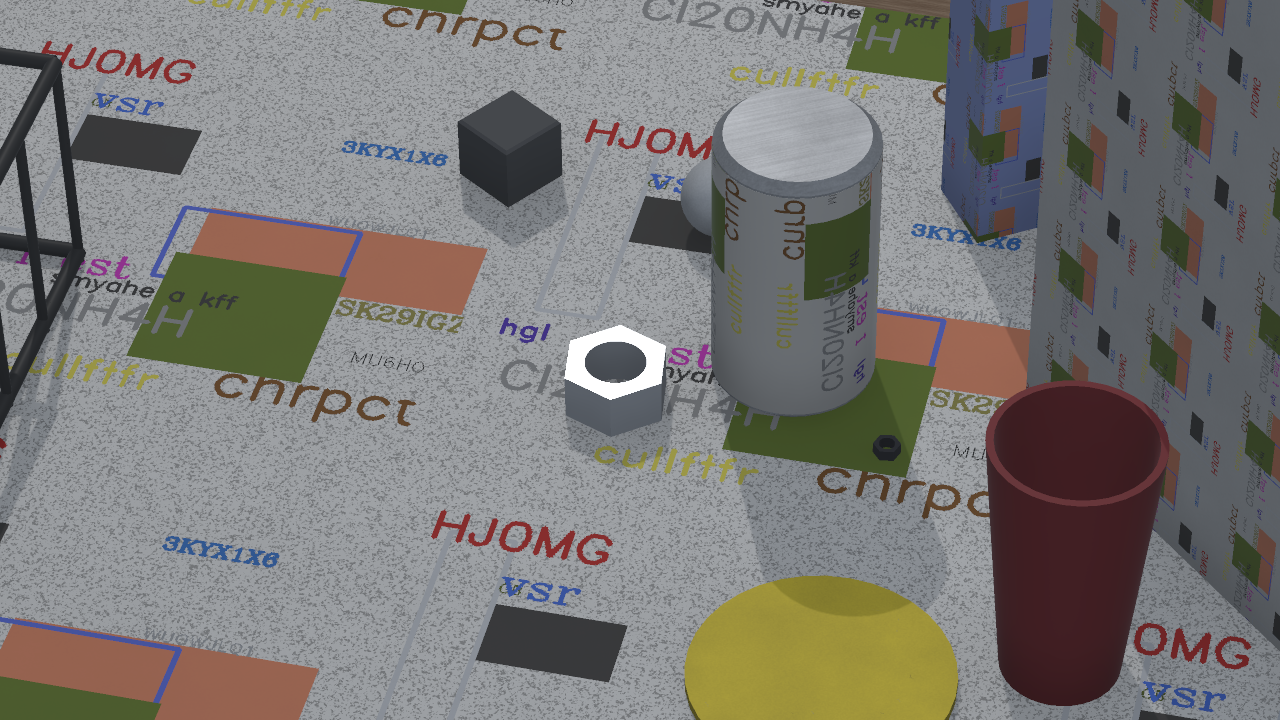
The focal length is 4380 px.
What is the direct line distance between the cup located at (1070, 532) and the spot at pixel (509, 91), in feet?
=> 1.3
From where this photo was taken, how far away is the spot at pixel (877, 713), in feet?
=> 5.3
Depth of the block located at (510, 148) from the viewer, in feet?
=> 6.0
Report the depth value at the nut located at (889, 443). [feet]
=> 5.7
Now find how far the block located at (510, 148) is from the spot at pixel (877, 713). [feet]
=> 1.1
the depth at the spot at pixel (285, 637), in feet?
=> 5.4
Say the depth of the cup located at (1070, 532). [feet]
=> 5.1
